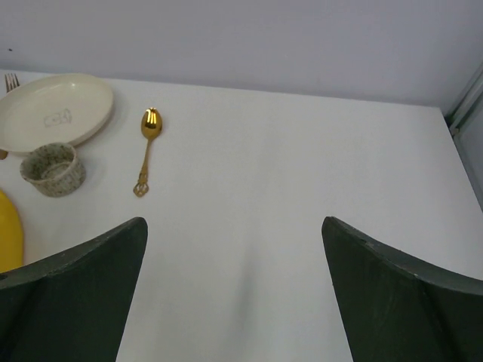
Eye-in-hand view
Prompt: Can you see if the small speckled cup seen at column 50, row 169 is left of the fingertips?
Response: yes

Prompt: Does the TCP fall short of the small speckled cup seen at column 50, row 169 after 10 centimetres along its heading?
Response: yes

